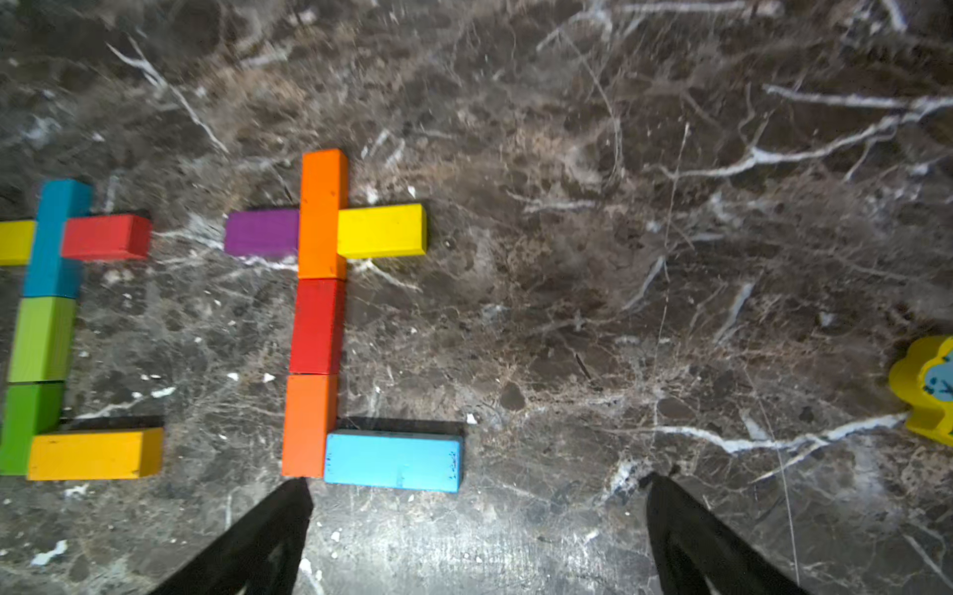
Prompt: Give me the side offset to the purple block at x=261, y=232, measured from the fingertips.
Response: left: 6.1 in

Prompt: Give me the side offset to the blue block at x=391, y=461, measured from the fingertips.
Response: left: 2.0 in

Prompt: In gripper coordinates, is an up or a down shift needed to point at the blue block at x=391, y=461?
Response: down

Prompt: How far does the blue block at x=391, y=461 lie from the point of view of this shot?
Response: 8.2 in

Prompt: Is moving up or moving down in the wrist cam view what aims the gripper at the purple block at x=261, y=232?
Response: up

